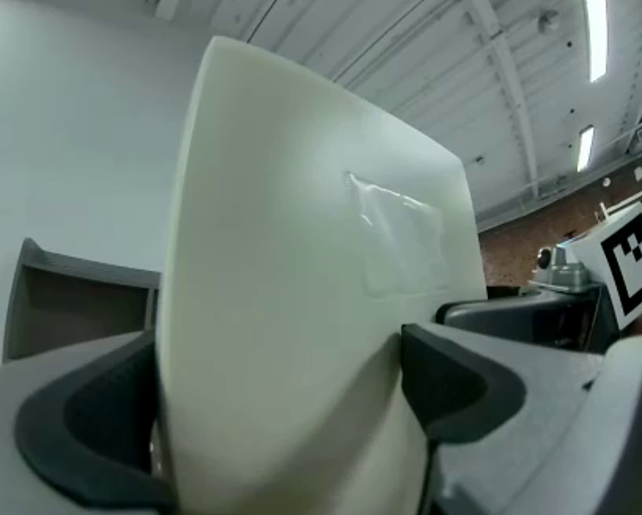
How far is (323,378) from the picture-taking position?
0.351 ft

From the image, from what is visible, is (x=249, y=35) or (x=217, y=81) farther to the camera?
(x=249, y=35)

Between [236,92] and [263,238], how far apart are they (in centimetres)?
7.6

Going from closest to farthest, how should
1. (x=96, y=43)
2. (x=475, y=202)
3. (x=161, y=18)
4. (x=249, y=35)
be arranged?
1. (x=96, y=43)
2. (x=161, y=18)
3. (x=249, y=35)
4. (x=475, y=202)

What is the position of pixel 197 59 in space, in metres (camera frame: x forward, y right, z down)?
(0.863, -0.624, -1.017)

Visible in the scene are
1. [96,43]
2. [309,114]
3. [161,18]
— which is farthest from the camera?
[161,18]

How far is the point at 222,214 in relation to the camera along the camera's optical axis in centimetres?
9.0

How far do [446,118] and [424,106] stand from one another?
0.368 metres

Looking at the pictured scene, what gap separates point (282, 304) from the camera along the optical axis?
99 mm

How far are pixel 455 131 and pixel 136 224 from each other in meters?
3.066

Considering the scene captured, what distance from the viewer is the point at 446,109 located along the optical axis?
6.640 ft

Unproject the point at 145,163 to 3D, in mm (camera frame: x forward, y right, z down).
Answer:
(631, -592, -307)

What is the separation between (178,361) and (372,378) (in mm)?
89

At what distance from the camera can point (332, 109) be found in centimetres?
11.9

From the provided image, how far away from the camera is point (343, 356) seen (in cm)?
11.1

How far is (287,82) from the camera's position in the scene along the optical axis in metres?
0.107

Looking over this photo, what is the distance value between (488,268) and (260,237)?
6215 mm

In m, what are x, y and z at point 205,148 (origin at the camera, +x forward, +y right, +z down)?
(0.088, -0.050, -0.046)

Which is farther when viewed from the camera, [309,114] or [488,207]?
[488,207]

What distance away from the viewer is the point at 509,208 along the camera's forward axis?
4593 mm

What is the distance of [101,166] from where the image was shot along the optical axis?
524mm

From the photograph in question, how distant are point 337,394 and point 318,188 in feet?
0.327

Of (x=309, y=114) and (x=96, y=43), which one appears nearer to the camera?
(x=309, y=114)
